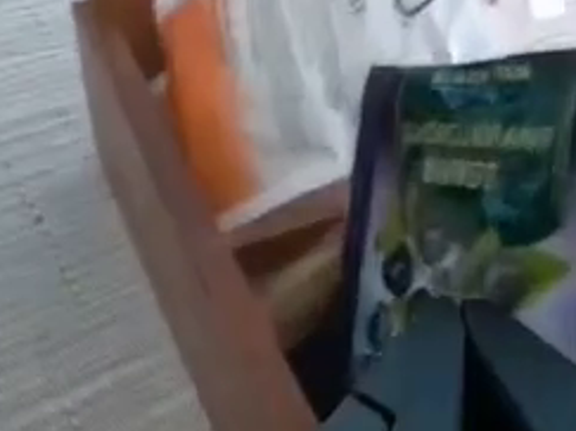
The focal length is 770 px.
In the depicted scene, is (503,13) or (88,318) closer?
(503,13)

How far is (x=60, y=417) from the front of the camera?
173 millimetres

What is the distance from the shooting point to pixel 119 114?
0.174 metres

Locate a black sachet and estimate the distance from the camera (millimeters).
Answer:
(482, 219), 115 millimeters

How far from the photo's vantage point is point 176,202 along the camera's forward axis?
15.4 cm

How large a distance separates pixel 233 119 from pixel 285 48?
0.062 feet

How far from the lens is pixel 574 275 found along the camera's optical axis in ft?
0.333

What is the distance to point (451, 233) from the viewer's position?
0.120 m

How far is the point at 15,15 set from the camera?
0.267 m

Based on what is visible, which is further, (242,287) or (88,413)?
(88,413)

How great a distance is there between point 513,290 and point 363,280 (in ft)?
0.107

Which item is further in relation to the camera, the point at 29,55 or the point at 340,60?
the point at 29,55

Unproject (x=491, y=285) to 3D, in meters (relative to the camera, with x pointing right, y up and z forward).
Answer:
(0.031, -0.010, 0.112)

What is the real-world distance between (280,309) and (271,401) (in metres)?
0.020

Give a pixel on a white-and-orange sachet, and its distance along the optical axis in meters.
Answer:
(295,17), 0.162 meters

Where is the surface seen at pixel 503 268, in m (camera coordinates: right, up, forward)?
(0.032, -0.008, 0.111)

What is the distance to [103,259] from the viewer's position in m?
0.201

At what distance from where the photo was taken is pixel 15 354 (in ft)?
0.600

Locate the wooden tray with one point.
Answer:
(174, 280)

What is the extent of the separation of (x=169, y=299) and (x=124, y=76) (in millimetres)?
51
